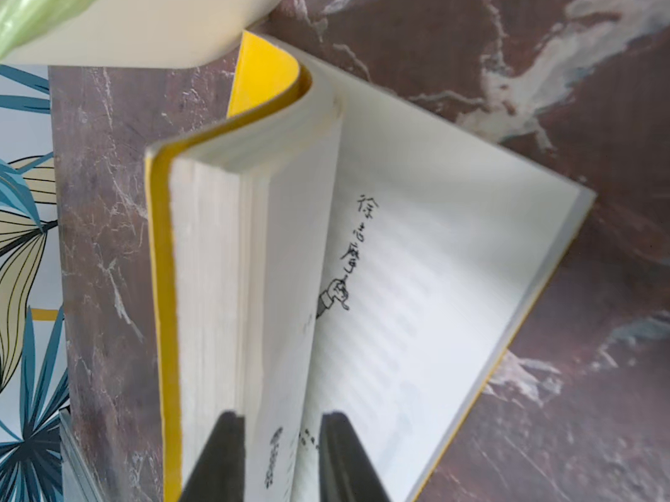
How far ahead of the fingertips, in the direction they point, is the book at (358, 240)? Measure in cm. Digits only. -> 7.6
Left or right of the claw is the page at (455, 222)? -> right
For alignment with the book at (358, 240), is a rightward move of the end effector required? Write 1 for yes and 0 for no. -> 1
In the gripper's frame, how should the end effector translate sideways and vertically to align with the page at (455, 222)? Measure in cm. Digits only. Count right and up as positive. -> [5.4, 2.0]
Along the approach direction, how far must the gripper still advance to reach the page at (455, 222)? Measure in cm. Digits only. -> 5.3
